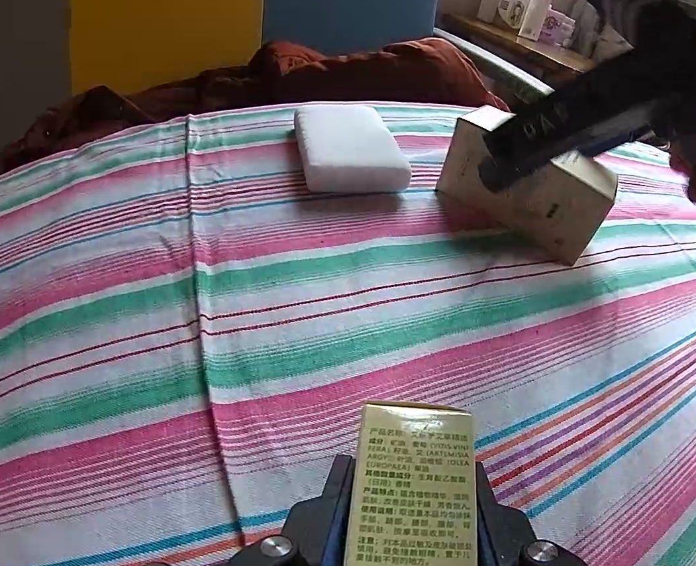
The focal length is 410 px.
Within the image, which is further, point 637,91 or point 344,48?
point 344,48

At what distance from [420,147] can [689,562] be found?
0.981ft

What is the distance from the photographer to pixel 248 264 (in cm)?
17.7

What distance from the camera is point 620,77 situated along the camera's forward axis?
9.3 cm

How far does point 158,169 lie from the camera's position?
23.2cm

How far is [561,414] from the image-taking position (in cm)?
13.8

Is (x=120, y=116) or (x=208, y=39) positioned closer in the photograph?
(x=120, y=116)

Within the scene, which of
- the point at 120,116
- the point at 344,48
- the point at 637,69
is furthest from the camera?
the point at 344,48

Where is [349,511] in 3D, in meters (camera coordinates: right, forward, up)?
(-0.001, 0.086, -0.054)

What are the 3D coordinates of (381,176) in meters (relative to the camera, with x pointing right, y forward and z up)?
(0.017, 0.221, 0.060)

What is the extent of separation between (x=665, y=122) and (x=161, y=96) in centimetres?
71.9

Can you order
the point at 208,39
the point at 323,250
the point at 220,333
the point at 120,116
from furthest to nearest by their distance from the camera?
the point at 208,39 > the point at 120,116 > the point at 323,250 > the point at 220,333

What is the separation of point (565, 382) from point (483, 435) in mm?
51

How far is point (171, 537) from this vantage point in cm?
9.3

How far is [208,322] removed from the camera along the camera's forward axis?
152mm

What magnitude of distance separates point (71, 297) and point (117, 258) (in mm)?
29

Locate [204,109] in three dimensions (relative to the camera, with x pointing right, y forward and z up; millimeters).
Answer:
(-220, 554, 269)

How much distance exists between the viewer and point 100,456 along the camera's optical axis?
0.108 m

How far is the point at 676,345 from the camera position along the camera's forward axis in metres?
0.178

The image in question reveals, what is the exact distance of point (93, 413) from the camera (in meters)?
0.118

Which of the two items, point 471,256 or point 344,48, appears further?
point 344,48

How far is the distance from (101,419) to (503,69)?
30.33 inches

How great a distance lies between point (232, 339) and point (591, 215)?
0.193m
